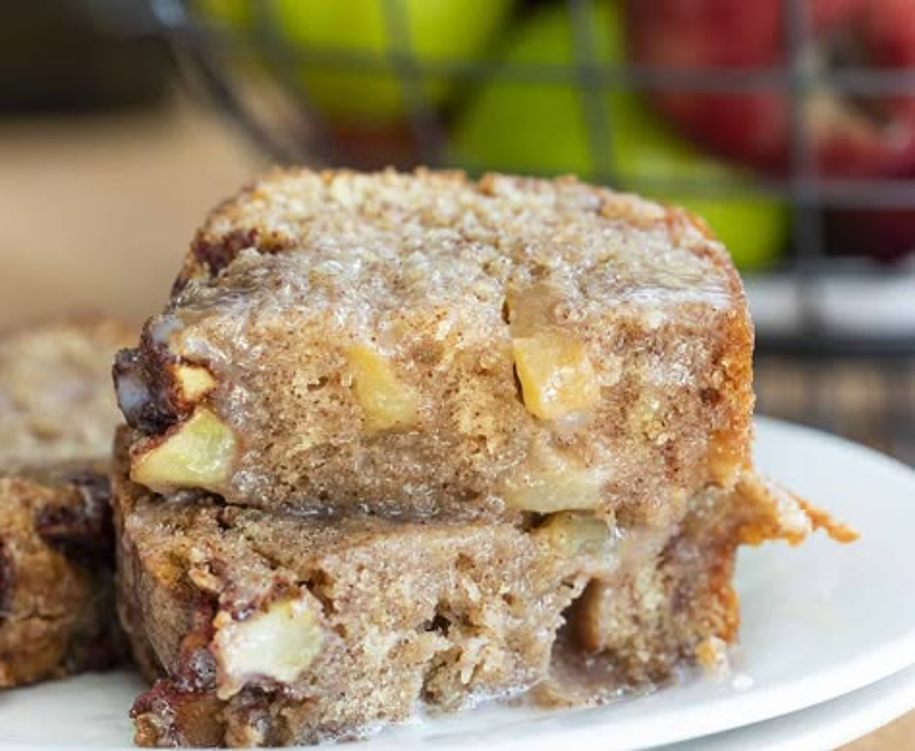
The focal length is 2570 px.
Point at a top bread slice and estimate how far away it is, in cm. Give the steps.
Location: (446, 350)
Edge pixels: (122, 356), (748, 350)
Size in the image = √((748 − 122)² + (356 − 350)²) = 626 px
Physical size ≈ 9.7 cm
Depth = focal length × physical size ÷ size in the image = 2570 × 9.7 ÷ 626 = 39.8 cm
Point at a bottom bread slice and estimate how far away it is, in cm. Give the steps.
Location: (410, 609)
Edge pixels: (132, 632), (809, 528)
Size in the image = √((809 − 132)² + (632 − 528)²) = 685 px
Physical size ≈ 10.5 cm
Depth = focal length × physical size ÷ size in the image = 2570 × 10.5 ÷ 685 = 39.4 cm
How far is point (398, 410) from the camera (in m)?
0.392
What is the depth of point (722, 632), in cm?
42.1
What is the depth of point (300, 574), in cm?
38.4
